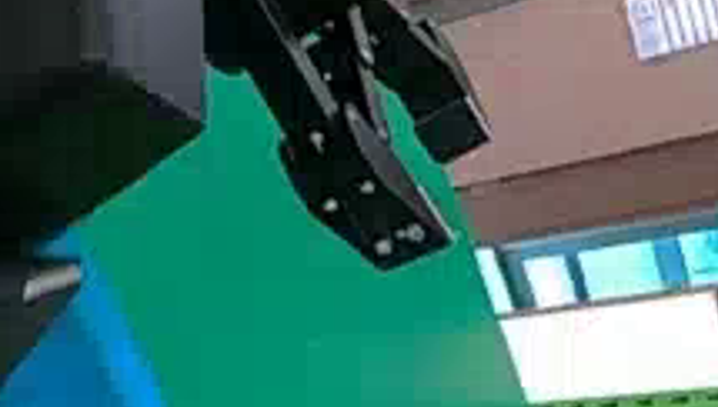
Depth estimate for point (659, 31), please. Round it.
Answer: ~227 centimeters
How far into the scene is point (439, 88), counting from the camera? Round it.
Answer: ~30 centimeters
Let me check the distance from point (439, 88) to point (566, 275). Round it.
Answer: ~296 centimeters
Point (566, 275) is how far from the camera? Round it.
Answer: ~311 centimeters
